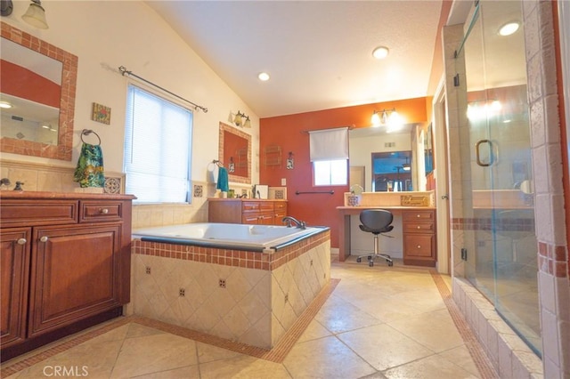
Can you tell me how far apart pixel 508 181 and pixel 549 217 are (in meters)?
0.70

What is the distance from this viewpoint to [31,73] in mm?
1754

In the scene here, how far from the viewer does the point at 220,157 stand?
3.66 meters

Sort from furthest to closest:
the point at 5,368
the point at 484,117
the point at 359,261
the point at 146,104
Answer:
1. the point at 359,261
2. the point at 146,104
3. the point at 484,117
4. the point at 5,368

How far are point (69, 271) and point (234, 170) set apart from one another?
264cm

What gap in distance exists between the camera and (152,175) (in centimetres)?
270

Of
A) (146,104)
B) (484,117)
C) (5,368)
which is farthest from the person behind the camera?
(146,104)

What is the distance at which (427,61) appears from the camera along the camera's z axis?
3064 mm

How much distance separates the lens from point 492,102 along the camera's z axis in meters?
1.53

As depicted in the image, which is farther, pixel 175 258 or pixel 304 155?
pixel 304 155

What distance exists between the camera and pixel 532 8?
83 centimetres

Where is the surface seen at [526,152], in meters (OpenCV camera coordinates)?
(1.10, -0.17, 1.14)

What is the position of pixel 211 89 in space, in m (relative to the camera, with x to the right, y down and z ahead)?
(-1.04, -1.41, 3.53)

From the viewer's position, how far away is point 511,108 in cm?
132

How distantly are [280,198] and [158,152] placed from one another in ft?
7.25

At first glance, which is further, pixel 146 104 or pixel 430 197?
pixel 430 197

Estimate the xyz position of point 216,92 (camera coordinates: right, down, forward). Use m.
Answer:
(-0.99, -1.41, 3.64)

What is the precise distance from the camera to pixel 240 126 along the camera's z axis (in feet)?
13.5

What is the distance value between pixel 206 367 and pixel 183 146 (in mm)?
2512

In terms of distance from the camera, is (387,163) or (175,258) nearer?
(175,258)

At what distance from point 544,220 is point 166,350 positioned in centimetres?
179

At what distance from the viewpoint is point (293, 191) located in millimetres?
4398

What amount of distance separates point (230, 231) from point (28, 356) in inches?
67.3
